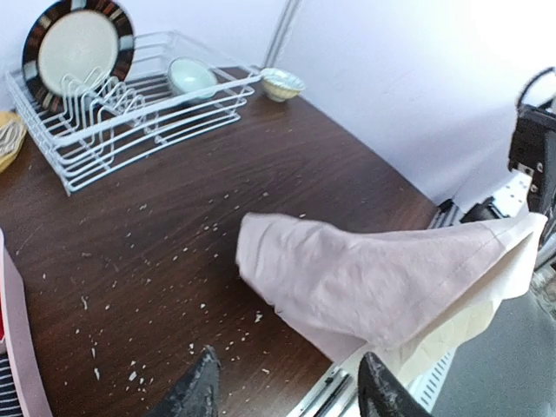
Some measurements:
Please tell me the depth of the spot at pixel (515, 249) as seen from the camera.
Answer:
Depth: 13.7 cm.
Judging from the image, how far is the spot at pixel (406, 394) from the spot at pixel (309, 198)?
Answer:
Close to 44.8 cm.
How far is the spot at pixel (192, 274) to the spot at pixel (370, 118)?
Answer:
The distance is about 66.6 cm.
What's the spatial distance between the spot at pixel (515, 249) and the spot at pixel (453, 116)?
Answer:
I'd say 63.6 cm.
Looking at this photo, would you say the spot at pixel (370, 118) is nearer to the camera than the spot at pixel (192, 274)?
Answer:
no
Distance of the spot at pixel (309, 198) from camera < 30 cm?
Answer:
no
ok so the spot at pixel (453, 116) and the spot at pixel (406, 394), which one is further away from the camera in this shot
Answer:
The spot at pixel (453, 116) is farther.
